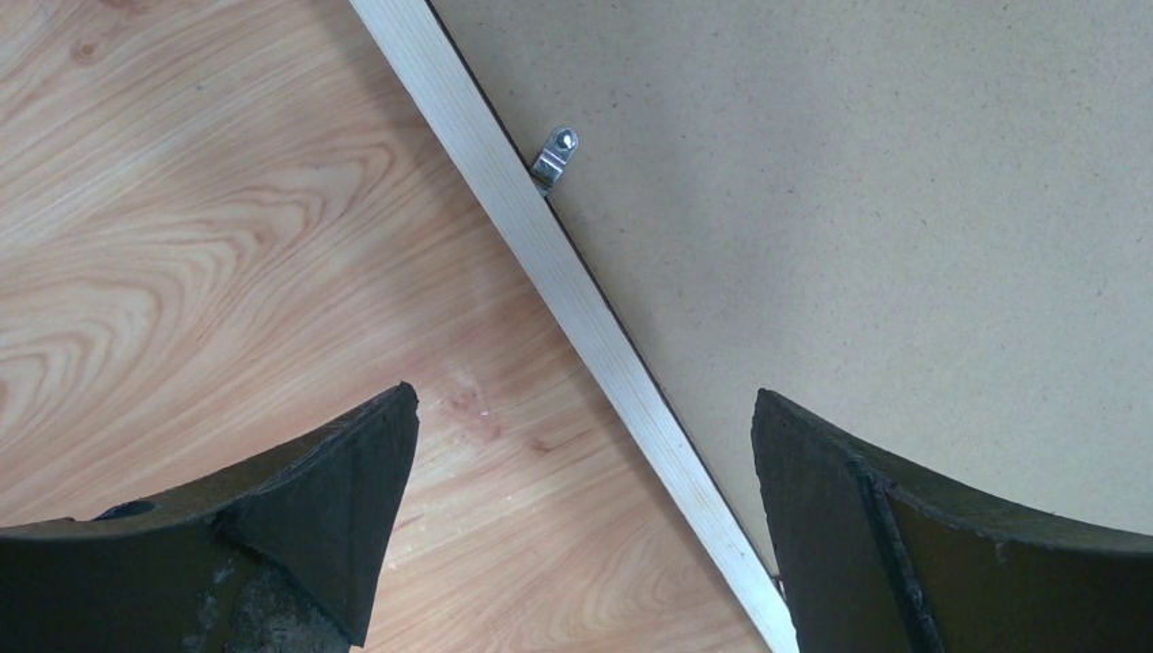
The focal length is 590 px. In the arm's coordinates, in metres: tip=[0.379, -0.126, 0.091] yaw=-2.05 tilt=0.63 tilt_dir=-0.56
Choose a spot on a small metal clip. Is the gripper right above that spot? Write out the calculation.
Small metal clip: pixel (558, 150)
Where the gripper would land: (569, 323)
Gap right in the image ≈ -0.005 m
Gap up in the image ≈ 0.063 m
Image right, in the arm's axes = (cos(yaw), sin(yaw)) = (cos(-2.05), sin(-2.05)) = (-0.461, -0.887)
Image up, in the arm's axes = (-sin(yaw), cos(yaw)) = (0.887, -0.461)
Move = gap right × image right + gap up × image up = -0.005 × (-0.461, -0.887) + 0.063 × (0.887, -0.461) = (0.058, -0.025) m
New position = tip + move = (0.379, -0.126) + (0.058, -0.025) = (0.437, -0.151) m
Distance to move = √(0.058² + (-0.025)²) = 0.063 m
Lined up (within 0.02 m)? 0.063 ≥ 0.02, so no
